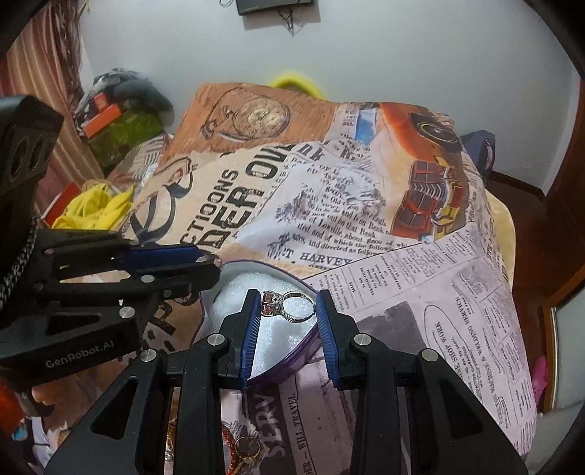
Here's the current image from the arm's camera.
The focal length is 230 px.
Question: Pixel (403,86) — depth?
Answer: 872 millimetres

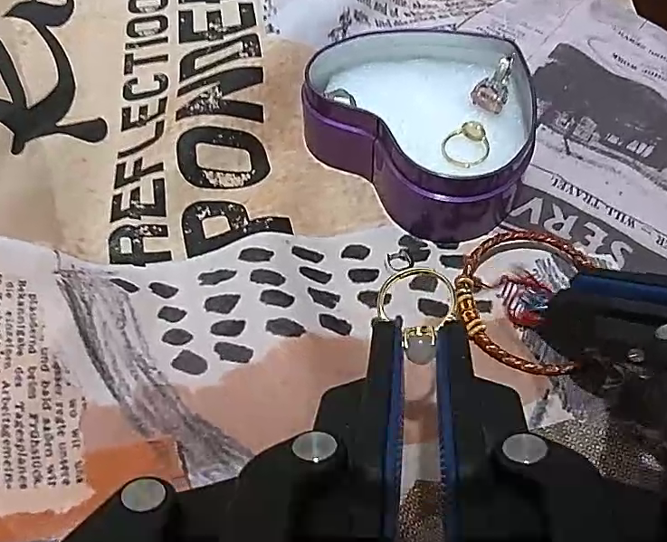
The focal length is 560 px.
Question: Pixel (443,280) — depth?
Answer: 198 millimetres

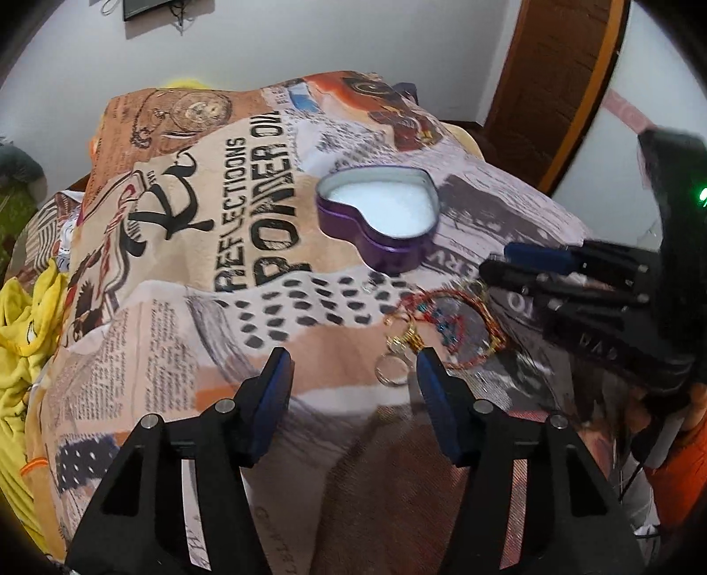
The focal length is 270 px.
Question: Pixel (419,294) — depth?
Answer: 179 millimetres

